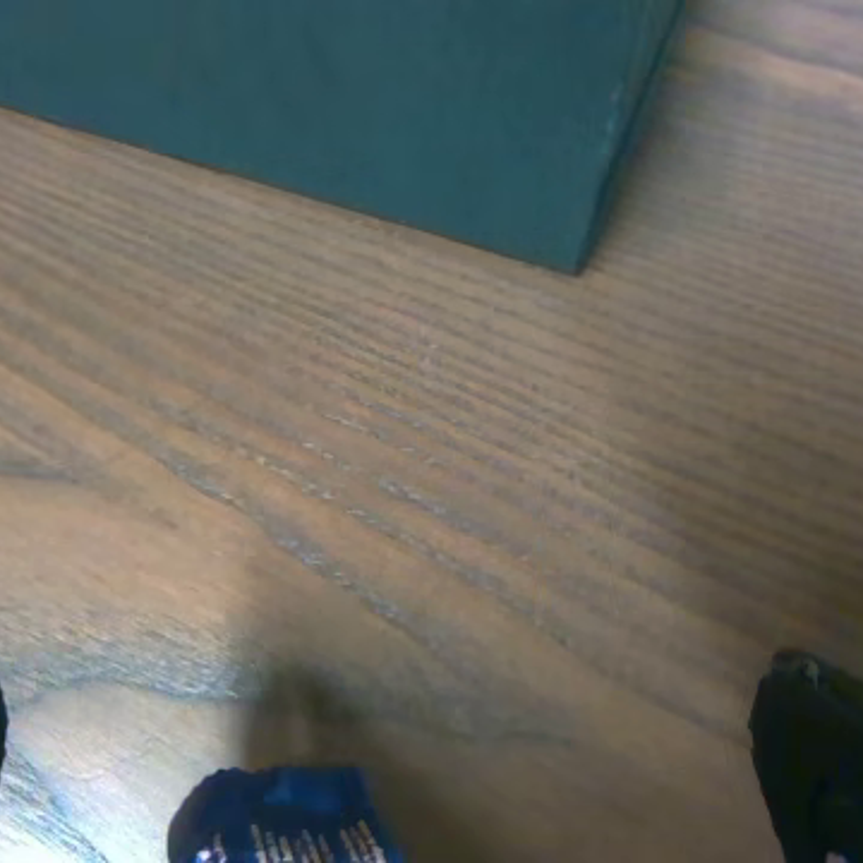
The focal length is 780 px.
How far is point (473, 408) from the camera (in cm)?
17.2
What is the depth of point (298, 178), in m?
0.200
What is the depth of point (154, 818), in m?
0.137
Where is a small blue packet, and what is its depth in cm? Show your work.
Pixel: (291, 813)
Endpoints: (178, 815), (375, 815)
Apparent span = 375 - 178 = 197 px
Physical span ≈ 3.1 cm
Distance from the camera = focal length · physical span / apparent span = 780 · 3.1 / 197 = 12.3 cm
